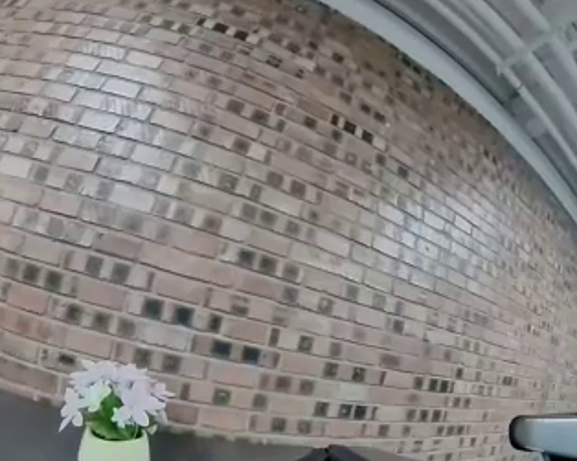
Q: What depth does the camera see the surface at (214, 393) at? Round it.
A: 62 centimeters
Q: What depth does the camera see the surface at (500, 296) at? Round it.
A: 104 centimeters
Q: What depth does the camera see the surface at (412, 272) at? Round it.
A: 89 centimeters
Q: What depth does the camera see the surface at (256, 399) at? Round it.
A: 64 centimeters
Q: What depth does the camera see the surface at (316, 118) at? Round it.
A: 92 centimeters
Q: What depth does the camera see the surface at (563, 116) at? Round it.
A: 128 centimeters
